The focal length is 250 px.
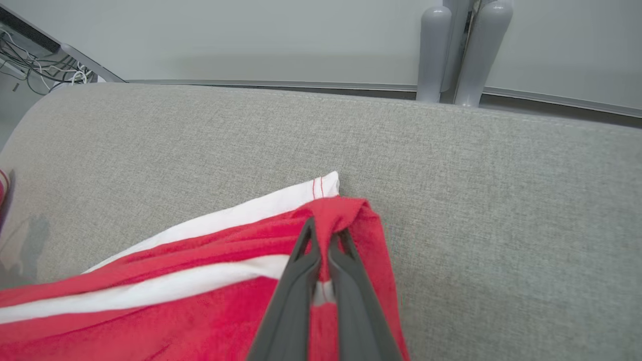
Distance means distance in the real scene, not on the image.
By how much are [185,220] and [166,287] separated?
54 millimetres

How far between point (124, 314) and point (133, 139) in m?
0.169

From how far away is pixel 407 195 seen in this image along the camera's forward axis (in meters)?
0.146

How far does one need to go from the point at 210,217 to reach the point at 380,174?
12.0 centimetres

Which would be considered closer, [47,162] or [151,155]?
[151,155]

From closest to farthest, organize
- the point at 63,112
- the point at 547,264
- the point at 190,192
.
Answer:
the point at 547,264, the point at 190,192, the point at 63,112

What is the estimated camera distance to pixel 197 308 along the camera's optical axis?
0.142 m

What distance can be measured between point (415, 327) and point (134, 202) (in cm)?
23.1

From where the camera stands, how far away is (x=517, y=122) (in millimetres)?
150

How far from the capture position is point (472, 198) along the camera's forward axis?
0.137m

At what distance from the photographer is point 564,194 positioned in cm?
12.6

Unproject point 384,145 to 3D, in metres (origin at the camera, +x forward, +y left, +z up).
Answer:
(0.163, -0.042, 0.036)

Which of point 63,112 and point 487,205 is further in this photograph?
point 63,112

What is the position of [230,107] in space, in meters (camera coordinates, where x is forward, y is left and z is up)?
(0.216, 0.079, 0.081)

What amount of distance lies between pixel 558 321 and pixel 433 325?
56 millimetres

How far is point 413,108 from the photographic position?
0.562ft

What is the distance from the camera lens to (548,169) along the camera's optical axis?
133 millimetres

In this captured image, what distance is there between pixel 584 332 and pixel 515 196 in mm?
70

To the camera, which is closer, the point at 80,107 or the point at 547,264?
the point at 547,264

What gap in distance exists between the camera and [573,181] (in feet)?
0.418

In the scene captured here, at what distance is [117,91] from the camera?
287mm

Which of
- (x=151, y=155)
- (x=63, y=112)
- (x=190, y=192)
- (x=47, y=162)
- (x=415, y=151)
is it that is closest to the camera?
(x=415, y=151)

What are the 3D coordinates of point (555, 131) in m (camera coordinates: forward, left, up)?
(0.142, -0.141, 0.040)
